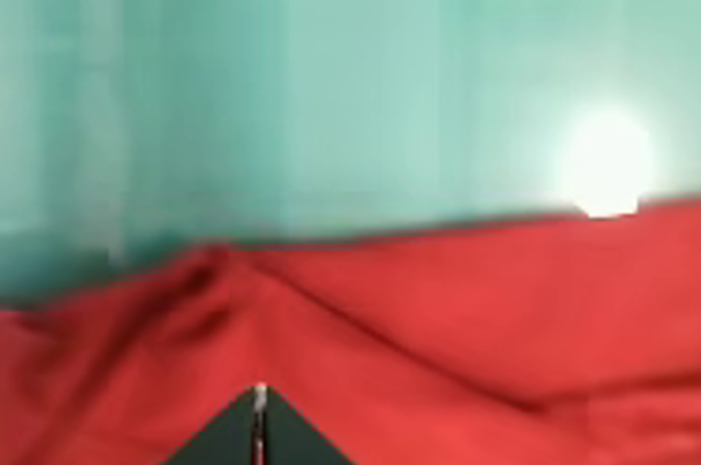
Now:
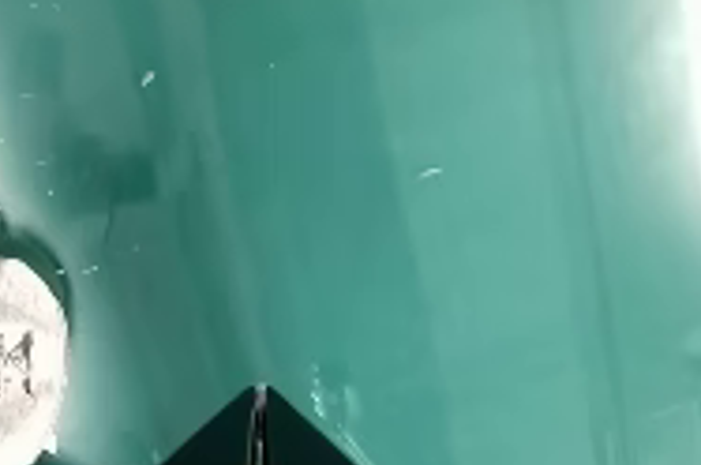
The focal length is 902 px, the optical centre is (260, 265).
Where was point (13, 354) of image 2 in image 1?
out of view
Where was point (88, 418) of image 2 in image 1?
out of view
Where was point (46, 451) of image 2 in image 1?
out of view
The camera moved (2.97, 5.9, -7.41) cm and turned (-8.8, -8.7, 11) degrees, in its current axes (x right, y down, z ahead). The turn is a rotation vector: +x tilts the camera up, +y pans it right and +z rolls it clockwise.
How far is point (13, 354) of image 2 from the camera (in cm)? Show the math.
Match in image 1: out of view, so can't triangulate
Estimated depth ≈ 34.4 cm
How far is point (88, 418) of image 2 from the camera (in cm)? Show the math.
Match in image 1: out of view, so can't triangulate
Estimated depth ≈ 37.6 cm
